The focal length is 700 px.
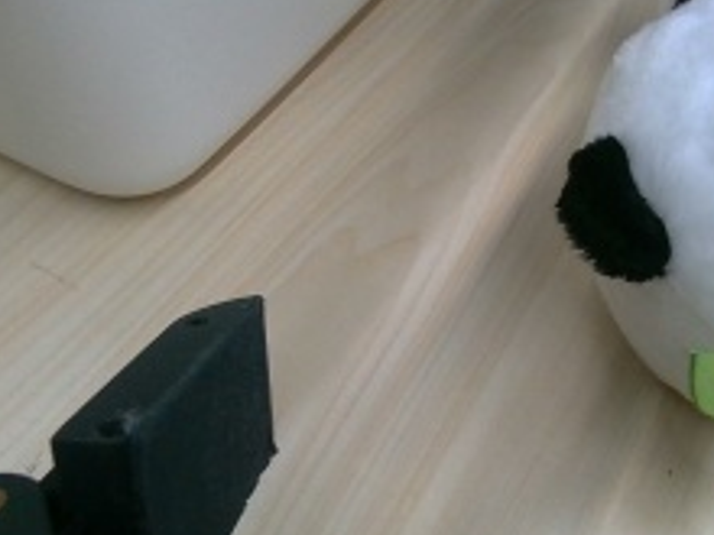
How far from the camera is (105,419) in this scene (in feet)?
0.235

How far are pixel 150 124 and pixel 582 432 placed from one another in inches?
6.41

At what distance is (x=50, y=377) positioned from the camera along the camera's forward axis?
0.223 metres

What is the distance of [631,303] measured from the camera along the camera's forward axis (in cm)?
18.5

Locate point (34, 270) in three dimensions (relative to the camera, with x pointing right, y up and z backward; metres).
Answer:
(-0.103, -0.001, -0.246)

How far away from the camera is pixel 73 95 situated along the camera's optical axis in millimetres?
213

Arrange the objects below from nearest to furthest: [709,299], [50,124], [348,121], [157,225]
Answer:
[709,299], [50,124], [157,225], [348,121]

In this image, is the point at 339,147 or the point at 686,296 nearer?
the point at 686,296

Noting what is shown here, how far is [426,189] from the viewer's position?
26.5 cm

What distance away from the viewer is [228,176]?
10.58 inches

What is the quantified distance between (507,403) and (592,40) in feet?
0.622

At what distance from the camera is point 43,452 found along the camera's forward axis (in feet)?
0.689

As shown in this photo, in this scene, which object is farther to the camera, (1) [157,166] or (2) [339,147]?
(2) [339,147]

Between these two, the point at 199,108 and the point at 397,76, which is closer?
the point at 199,108

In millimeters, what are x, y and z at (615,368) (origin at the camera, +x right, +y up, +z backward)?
(85, -33, -221)

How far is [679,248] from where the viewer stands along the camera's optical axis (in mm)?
161

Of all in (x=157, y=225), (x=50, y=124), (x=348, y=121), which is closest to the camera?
(x=50, y=124)

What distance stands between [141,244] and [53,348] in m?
0.044

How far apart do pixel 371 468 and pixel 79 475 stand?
14.4cm

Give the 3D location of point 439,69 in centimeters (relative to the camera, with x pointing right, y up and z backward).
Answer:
(3.6, 8.5, -30.3)

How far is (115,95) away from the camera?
0.695 feet

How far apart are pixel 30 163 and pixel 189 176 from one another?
1.99 inches

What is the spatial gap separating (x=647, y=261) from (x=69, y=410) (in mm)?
168
